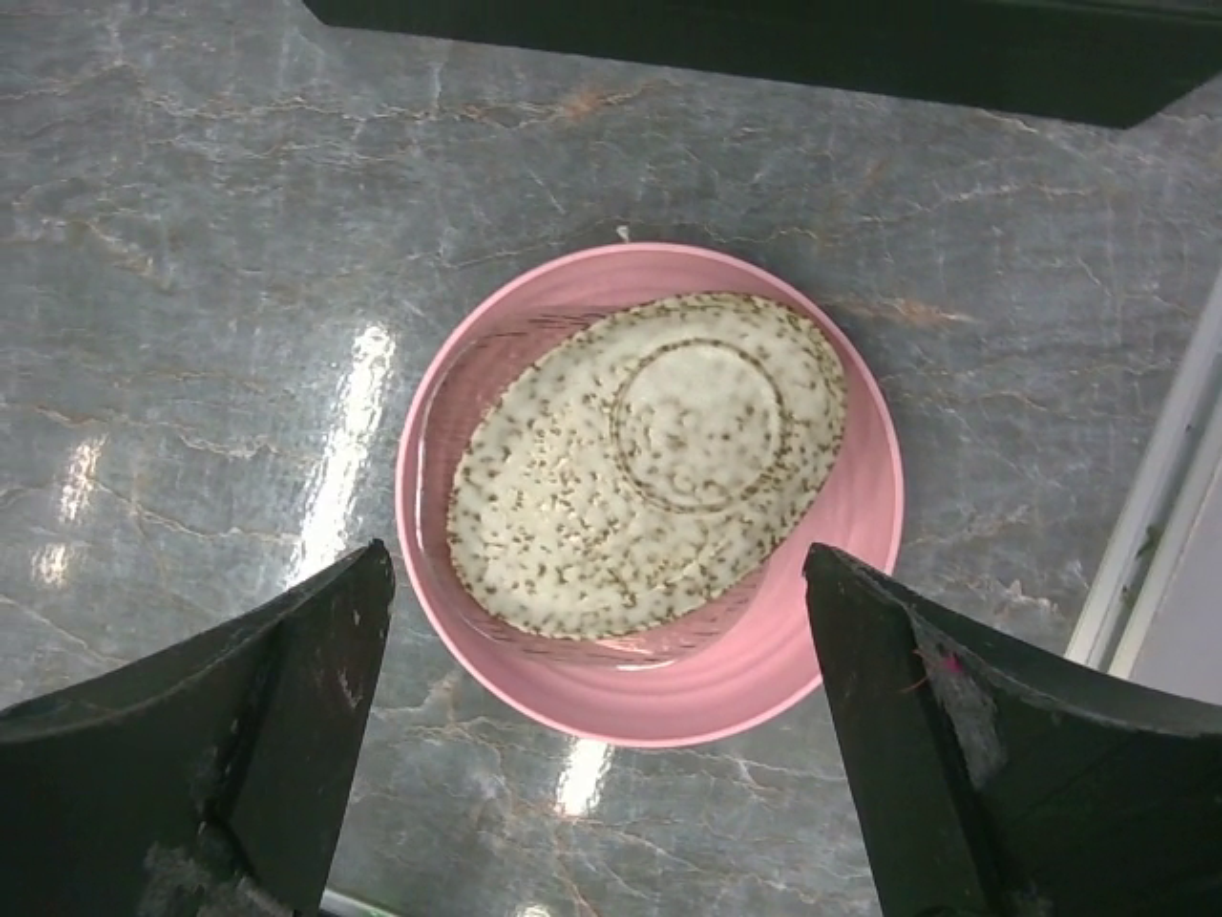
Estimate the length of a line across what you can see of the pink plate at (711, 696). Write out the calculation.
Actual span ≈ 19.7 cm
Edge pixels: (512, 703), (778, 282)
Span in the image = √((778 − 512)² + (703 − 282)²) = 498 px
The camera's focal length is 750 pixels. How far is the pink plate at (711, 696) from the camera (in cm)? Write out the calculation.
Distance from the camera = focal length × actual span / span in the image = 750 × 19.7 / 498 = 29.7 cm
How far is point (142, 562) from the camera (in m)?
0.343
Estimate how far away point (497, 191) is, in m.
0.317
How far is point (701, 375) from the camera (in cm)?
28.5
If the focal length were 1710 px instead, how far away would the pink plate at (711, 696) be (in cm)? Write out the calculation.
Distance from the camera = focal length × actual span / span in the image = 1710 × 19.7 / 498 = 67.6 cm
